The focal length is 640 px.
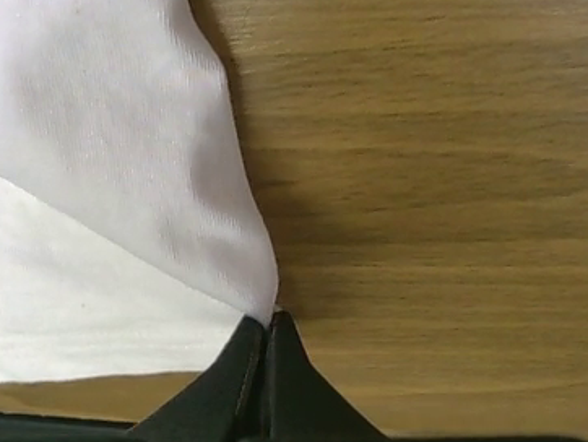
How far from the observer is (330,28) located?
0.120m

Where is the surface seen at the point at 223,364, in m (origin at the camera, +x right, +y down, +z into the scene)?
(-0.012, 0.025, 0.109)

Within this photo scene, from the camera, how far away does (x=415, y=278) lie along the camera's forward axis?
0.161 meters

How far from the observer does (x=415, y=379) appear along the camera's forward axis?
19.0cm

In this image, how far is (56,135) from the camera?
125mm

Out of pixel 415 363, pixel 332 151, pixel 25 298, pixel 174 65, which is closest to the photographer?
pixel 174 65

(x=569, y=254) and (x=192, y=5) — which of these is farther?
(x=569, y=254)

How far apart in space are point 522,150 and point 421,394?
0.093m

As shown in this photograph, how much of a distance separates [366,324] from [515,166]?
0.064 m

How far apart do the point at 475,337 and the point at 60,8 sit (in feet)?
0.421

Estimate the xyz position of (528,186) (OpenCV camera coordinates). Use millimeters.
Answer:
(50, -7, 137)

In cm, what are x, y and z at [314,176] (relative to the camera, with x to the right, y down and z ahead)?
(0.5, -1.0, 14.5)

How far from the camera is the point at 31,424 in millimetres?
250

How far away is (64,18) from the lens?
11.3 centimetres

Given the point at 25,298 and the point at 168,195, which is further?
the point at 25,298

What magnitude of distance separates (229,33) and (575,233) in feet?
0.287

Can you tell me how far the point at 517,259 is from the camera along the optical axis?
0.495 ft

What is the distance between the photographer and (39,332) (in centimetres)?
17.1

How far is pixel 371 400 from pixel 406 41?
122mm

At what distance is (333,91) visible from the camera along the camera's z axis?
129mm

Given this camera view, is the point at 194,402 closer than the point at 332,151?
Yes

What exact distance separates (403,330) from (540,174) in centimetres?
6.1

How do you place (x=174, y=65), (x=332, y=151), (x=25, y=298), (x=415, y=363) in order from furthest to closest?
1. (x=415, y=363)
2. (x=25, y=298)
3. (x=332, y=151)
4. (x=174, y=65)
